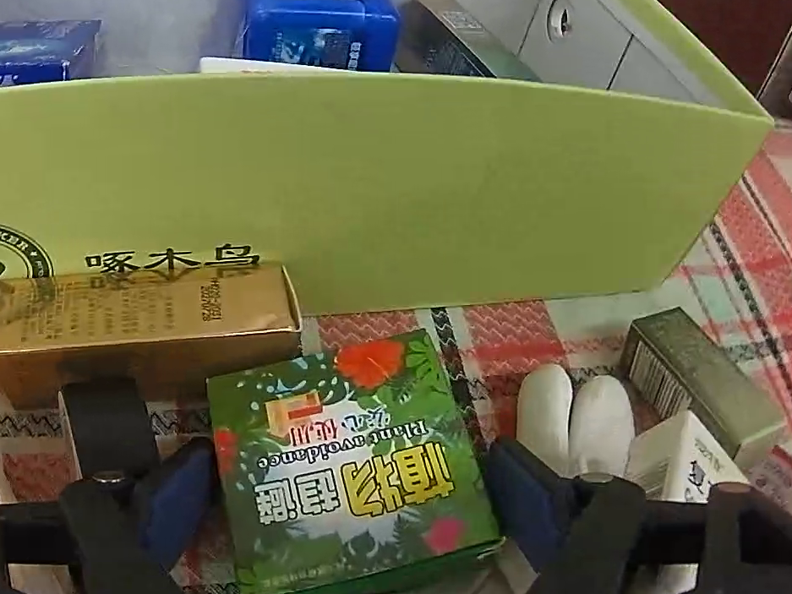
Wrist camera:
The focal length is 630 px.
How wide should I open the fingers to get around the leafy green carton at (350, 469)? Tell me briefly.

About 5.4 centimeters.

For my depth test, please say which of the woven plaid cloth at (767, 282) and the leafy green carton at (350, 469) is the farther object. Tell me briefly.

Probably the woven plaid cloth.

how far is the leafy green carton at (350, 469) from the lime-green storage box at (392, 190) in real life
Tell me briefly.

I'd say 6.7 centimeters.

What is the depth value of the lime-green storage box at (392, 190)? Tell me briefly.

Maybe 15.3 centimeters.

